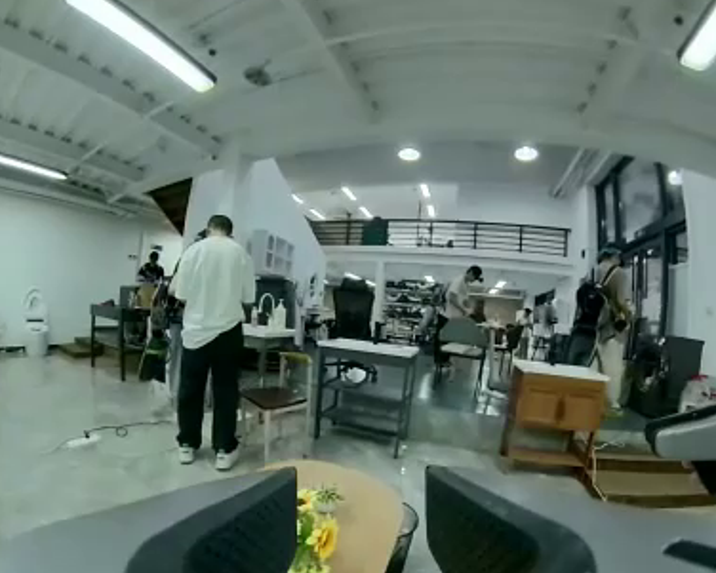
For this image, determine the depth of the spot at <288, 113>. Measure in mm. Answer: 2653 mm, roughly.
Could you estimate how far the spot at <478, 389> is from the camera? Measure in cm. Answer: Roughly 274.3 cm from the viewpoint.
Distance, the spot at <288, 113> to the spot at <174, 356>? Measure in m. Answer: It's about 2.475 m.
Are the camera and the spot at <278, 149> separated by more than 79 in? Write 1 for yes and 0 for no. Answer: 1
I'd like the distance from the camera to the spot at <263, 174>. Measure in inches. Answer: Maybe 177.0 in.
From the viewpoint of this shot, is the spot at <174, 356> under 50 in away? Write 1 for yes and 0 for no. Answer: 0
